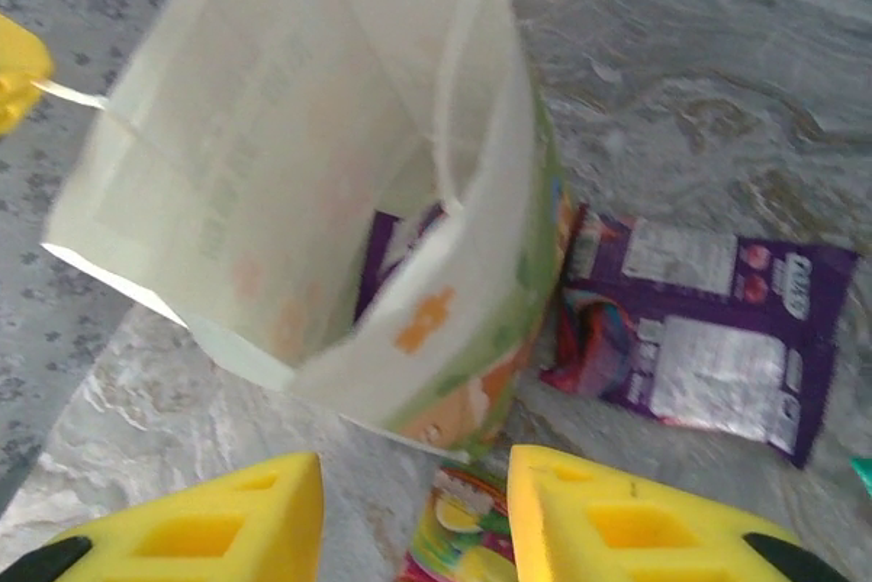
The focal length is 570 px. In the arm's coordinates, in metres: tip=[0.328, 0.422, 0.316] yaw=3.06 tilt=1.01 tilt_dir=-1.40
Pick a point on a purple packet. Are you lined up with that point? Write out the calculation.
Purple packet: at (702, 330)
Where the gripper would land if it went straight down: (599, 549)
Error right in the picture ≈ 0.080 m
Error up in the picture ≈ 0.111 m
Picture right, in the arm's axes = (cos(yaw), sin(yaw)) = (cos(3.06), sin(3.06)) = (-0.997, 0.082)
Picture up, in the arm's axes = (-sin(yaw), cos(yaw)) = (-0.082, -0.997)
Move = error right * picture right + error up * picture up = 0.080 * (-0.997, 0.082) + 0.111 * (-0.082, -0.997) = (-0.089, -0.104) m
Goal = tip + move = (0.328, 0.422) + (-0.089, -0.104) = (0.239, 0.318) m
Distance to move = sqrt((-0.089)^2 + (-0.104)^2) = 0.137 m
Lined up (within 0.02 m)? 0.137 >= 0.02, so no
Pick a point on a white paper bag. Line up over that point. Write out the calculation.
White paper bag: at (331, 54)
Where the gripper would land if it went straight down: (599, 549)
Error right in the picture ≈ -0.087 m
Error up in the picture ≈ 0.249 m
Picture right, in the arm's axes = (cos(yaw), sin(yaw)) = (cos(3.06), sin(3.06)) = (-0.997, 0.082)
Picture up, in the arm's axes = (-sin(yaw), cos(yaw)) = (-0.082, -0.997)
Move = error right * picture right + error up * picture up = -0.087 * (-0.997, 0.082) + 0.249 * (-0.082, -0.997) = (0.066, -0.255) m
Goal = tip + move = (0.328, 0.422) + (0.066, -0.255) = (0.394, 0.167) m
Distance to move = sqrt(0.066^2 + (-0.255)^2) = 0.263 m
Lined up before the move (within 0.02 m)? 0.263 >= 0.02, so no
